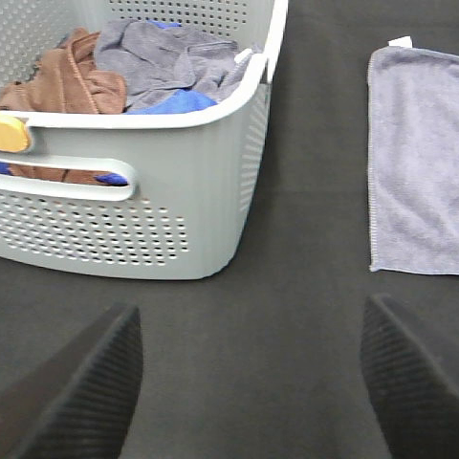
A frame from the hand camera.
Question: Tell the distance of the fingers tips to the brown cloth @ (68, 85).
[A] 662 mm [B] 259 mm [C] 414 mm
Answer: C

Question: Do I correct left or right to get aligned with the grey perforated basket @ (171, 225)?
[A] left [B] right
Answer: A

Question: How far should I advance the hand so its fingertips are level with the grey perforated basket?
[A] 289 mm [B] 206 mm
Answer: B

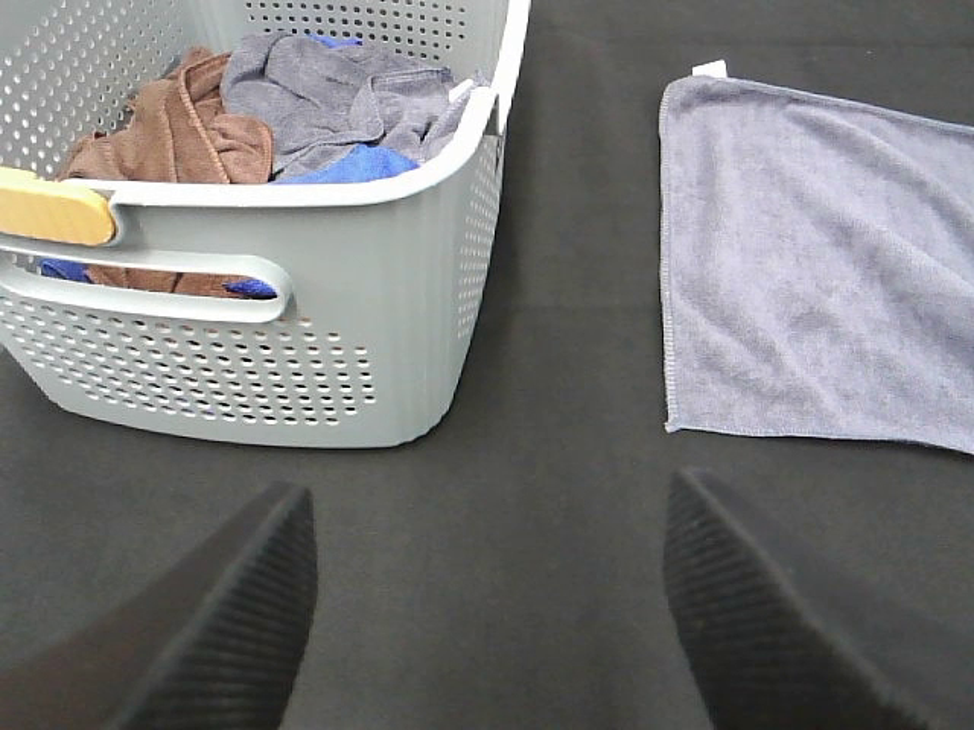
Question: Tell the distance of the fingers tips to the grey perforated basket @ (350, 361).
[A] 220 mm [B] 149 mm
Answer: A

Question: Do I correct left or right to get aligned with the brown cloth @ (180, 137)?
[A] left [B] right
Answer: A

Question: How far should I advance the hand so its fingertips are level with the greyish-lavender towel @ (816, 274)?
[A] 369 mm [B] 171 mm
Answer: A

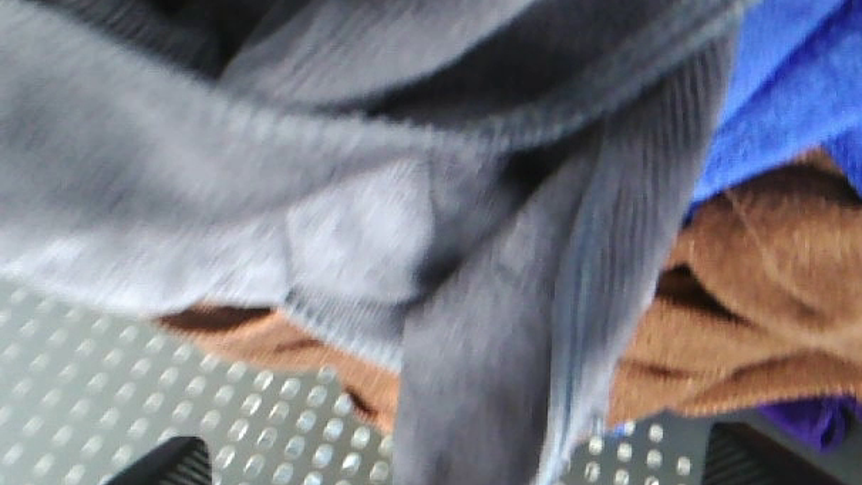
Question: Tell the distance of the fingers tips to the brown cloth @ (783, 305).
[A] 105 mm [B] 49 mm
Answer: A

